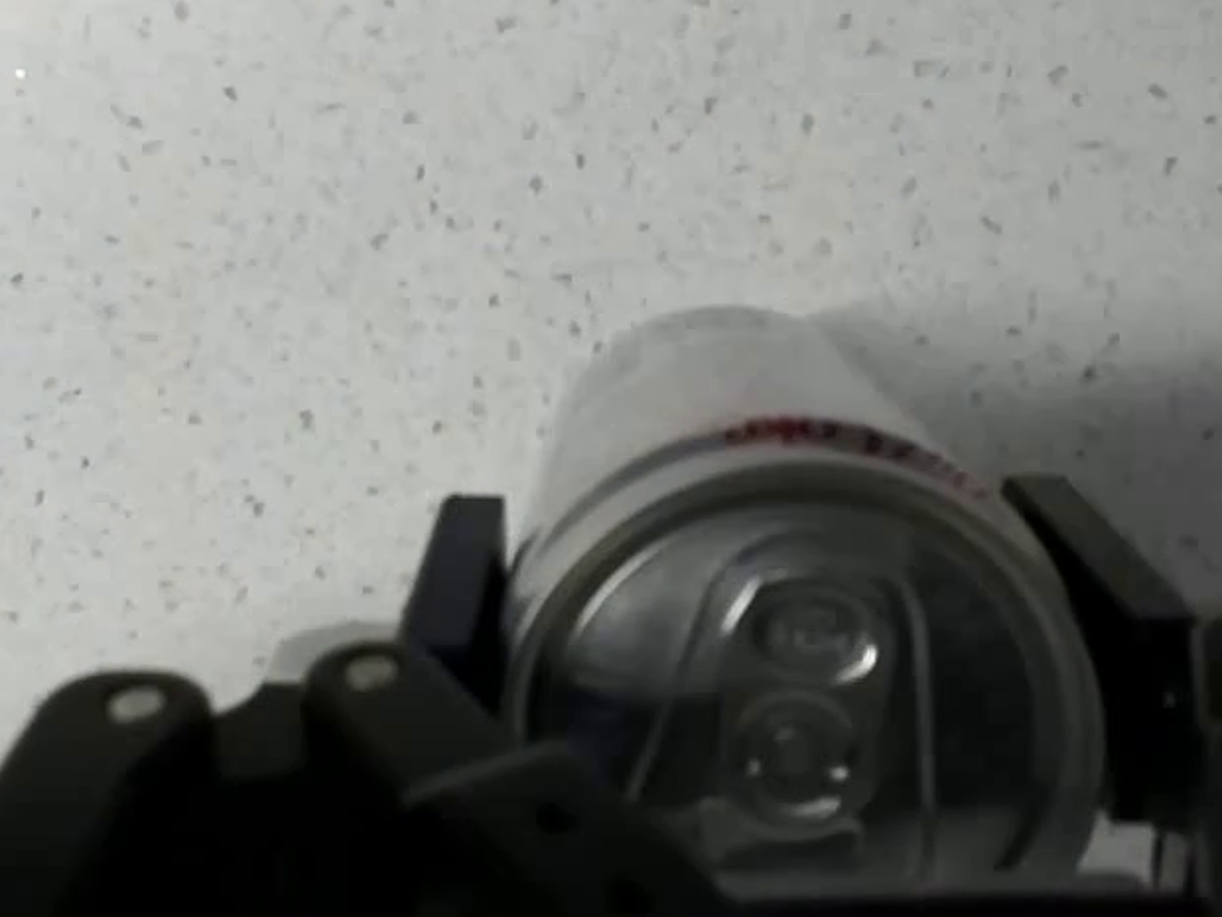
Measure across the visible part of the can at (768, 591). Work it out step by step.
Actual size ≈ 5.2 cm
Opposite edges: (511, 578), (1070, 608)
Apparent size = sqrt((1070 - 511)^2 + (608 - 578)^2) = 560 px
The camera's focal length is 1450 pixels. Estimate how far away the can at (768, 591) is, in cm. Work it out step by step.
Depth = focal length * actual size / apparent size = 1450 * 5.2 / 560 = 13.5 cm
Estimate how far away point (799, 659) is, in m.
0.136
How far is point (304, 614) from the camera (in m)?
0.280
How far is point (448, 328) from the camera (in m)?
0.263
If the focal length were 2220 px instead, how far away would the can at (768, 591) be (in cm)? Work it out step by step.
Depth = focal length * actual size / apparent size = 2220 * 5.2 / 560 = 20.6 cm
